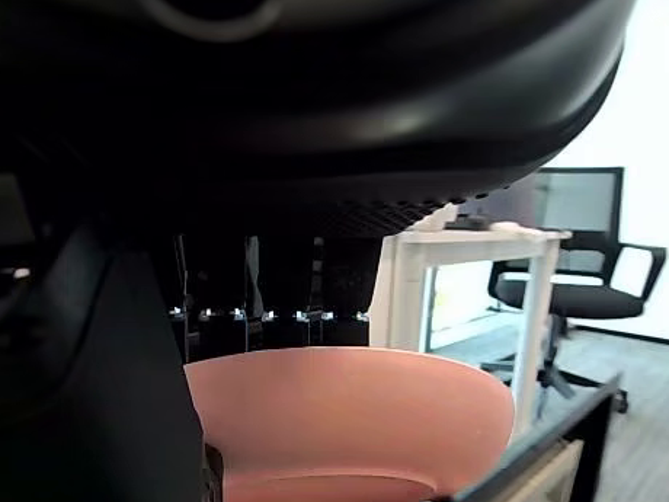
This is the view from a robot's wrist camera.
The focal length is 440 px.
Q1. Q: distance between the surface at (383, 443) and the surface at (359, 456)?
A1. Close to 7 millimeters.

Q2. Compute the depth of the surface at (332, 457) in camera coordinates.
A2. Estimated at 101 millimeters.

Q3. Where along the depth axis is the surface at (169, 472), counting from the camera?
A3. About 58 millimeters from the camera.

Q4. Tell me how far into the scene the surface at (359, 456) sits, measured from the camera.
A4. It's roughly 103 millimeters from the lens.

Q5. the depth at the surface at (383, 443)?
A5. It's about 104 millimeters away.

Q6. How far back from the lens is the surface at (240, 440)?
A6. Looks like 95 millimeters.

Q7. What distance is the surface at (285, 380) from the camera at?
A7. Close to 96 millimeters.

Q8. what depth is the surface at (245, 437) at
A8. Depth: 95 millimeters.

